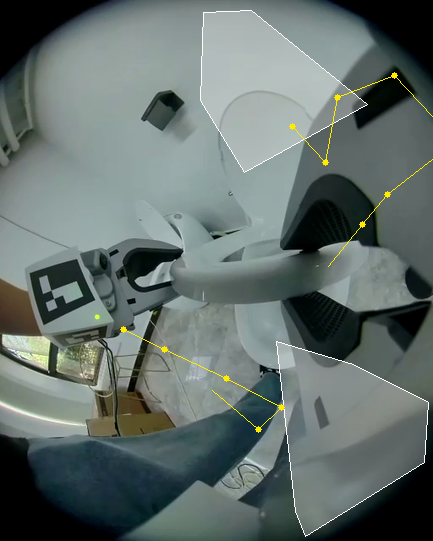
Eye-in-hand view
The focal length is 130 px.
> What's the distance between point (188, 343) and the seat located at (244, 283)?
44 in
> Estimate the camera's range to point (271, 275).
4 in
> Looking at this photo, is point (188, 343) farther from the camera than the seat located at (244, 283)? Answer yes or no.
yes
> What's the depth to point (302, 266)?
3 in
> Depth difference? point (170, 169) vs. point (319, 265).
25 in
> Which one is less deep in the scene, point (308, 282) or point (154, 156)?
point (308, 282)
